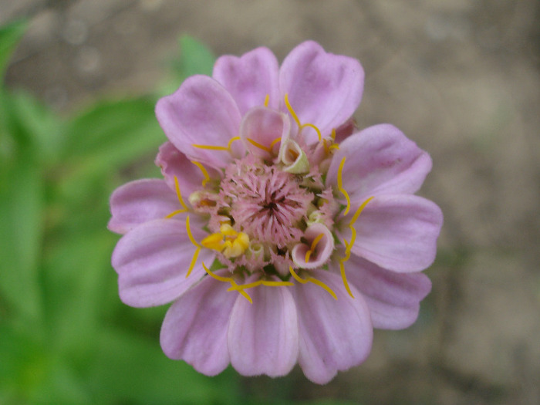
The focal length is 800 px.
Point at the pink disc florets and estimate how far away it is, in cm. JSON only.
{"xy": [265, 201], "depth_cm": 12.2}
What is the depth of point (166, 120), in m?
0.120
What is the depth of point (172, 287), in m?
0.119
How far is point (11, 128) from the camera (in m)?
0.179
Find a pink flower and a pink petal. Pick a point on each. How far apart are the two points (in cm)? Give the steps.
Pink flower: at (275, 220), depth: about 12.1 cm
Pink petal: at (331, 328), depth: about 11.9 cm
Difference across the image: about 1.8 cm
Depth difference = 12.1 - 11.9 = 0.2 cm
Straight-line distance = sqrt(difference across the image^2 + depth difference^2) = sqrt(1.8^2 + 0.2^2) = 1.8 cm
